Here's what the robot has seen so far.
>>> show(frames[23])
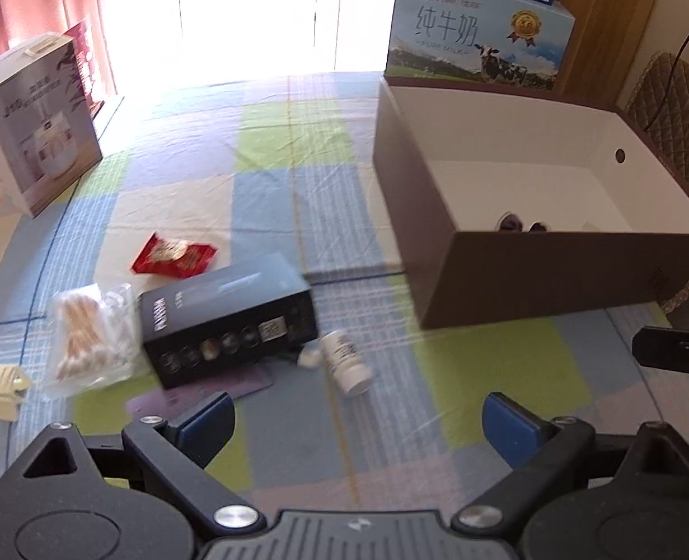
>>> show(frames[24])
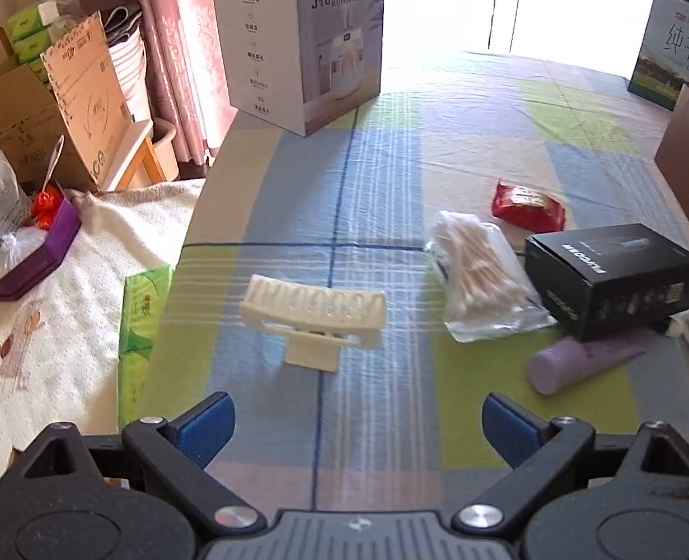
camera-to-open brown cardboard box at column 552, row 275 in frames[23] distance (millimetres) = 317
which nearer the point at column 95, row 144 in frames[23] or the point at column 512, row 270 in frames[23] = point at column 512, row 270 in frames[23]
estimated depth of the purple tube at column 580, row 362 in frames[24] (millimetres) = 232
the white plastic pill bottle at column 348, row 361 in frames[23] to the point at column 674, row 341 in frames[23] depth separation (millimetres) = 158
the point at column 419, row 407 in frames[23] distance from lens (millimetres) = 315
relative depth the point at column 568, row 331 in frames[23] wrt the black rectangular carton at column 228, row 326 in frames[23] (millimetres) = 84
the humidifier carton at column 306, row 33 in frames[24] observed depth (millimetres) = 341
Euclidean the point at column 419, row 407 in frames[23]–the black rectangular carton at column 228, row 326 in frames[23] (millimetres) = 159
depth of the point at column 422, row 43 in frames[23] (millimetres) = 576
